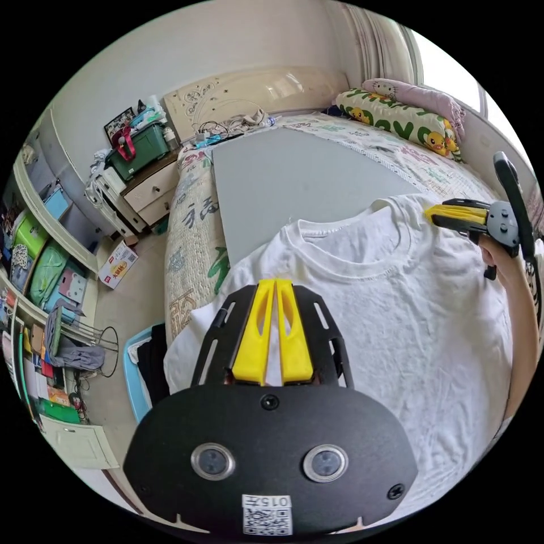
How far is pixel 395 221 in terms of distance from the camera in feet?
1.013

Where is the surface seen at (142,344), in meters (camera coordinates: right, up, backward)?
(-0.643, -0.332, -0.578)

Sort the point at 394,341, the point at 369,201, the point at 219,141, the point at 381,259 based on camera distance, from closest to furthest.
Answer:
the point at 394,341, the point at 381,259, the point at 369,201, the point at 219,141

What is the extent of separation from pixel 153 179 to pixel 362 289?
6.655ft

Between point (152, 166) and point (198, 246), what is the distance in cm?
186.8

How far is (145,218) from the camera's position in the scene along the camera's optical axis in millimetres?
1497

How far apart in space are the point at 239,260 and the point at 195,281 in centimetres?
13.4

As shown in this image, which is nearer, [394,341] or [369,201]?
[394,341]

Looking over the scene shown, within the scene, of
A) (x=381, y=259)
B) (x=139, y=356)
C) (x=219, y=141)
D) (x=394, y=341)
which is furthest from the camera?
(x=219, y=141)

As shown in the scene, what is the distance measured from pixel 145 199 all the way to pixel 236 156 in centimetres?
137.2

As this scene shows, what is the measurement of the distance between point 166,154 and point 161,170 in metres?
0.429

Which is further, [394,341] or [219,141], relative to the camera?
[219,141]

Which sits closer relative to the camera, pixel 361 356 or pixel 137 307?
pixel 361 356

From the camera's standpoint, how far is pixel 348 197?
390 mm

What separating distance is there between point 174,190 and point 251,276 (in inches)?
71.05

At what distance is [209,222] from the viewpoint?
1.552 ft

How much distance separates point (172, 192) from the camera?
1.423m

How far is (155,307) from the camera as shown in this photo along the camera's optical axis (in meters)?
1.235

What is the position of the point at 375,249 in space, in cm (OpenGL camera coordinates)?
(21.5, 5.8, -28.9)

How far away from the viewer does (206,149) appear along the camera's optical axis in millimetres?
1071

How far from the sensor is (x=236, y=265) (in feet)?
1.101

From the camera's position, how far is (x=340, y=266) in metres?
0.285

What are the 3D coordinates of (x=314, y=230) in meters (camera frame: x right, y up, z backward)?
(0.093, 0.107, -0.344)
